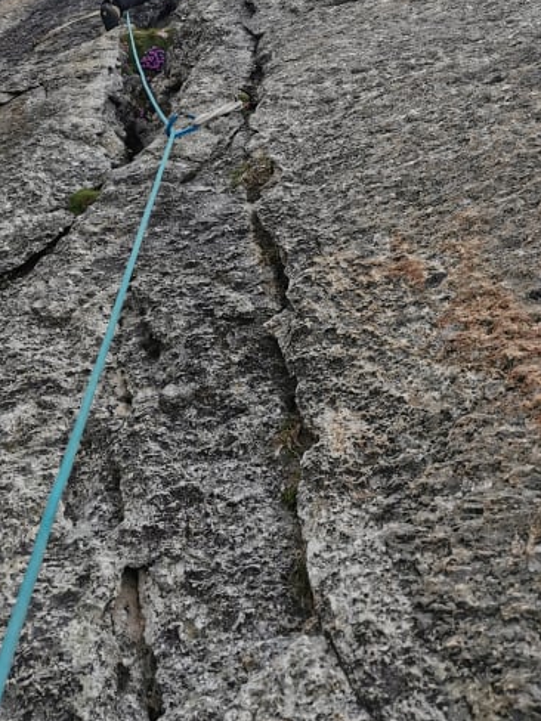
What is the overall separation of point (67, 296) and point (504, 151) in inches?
148

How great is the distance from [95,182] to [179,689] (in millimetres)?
5270

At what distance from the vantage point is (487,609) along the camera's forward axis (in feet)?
12.1

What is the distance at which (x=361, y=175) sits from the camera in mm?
6382

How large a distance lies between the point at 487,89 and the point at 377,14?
2.74m

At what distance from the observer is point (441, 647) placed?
12.0 ft

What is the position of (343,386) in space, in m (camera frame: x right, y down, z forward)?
(0.47, 0.15, 4.93)

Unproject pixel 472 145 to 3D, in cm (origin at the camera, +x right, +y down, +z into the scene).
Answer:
(167, -180, 615)

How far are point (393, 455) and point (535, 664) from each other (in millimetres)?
1330

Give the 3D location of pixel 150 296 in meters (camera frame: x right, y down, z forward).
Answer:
(-0.99, -0.54, 6.02)

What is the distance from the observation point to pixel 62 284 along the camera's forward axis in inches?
247

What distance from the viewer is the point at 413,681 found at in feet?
11.8

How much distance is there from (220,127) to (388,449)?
15.1 ft

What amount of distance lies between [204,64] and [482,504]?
7.12 m

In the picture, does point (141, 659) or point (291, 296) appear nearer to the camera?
point (141, 659)

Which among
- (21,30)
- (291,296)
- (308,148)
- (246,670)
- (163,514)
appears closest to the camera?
(246,670)

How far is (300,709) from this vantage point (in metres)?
3.67

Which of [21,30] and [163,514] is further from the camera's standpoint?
[21,30]

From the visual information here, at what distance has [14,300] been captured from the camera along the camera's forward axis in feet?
20.2

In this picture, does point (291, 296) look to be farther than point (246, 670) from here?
Yes

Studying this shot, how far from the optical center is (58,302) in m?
6.11

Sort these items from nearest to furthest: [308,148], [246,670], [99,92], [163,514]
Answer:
[246,670], [163,514], [308,148], [99,92]

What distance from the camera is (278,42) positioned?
911cm
